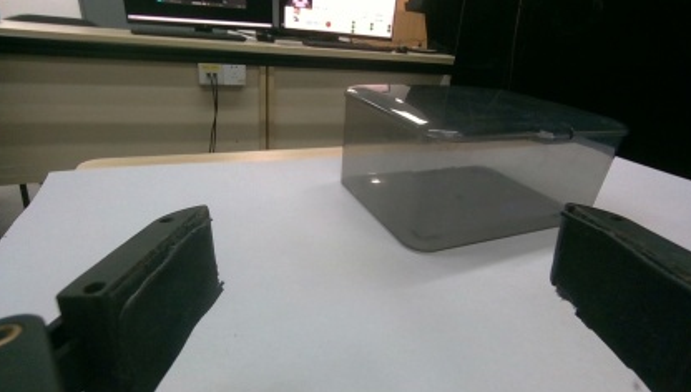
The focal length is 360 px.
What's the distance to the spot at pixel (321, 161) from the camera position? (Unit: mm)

458mm.

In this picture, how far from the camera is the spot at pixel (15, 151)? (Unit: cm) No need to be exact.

It's 121cm away.

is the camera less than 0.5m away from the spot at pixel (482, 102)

yep

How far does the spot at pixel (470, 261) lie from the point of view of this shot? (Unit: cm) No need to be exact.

29cm from the camera.

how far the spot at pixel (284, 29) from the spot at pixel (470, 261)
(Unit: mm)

Just about 1709mm.

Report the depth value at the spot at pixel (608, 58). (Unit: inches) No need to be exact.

49in.

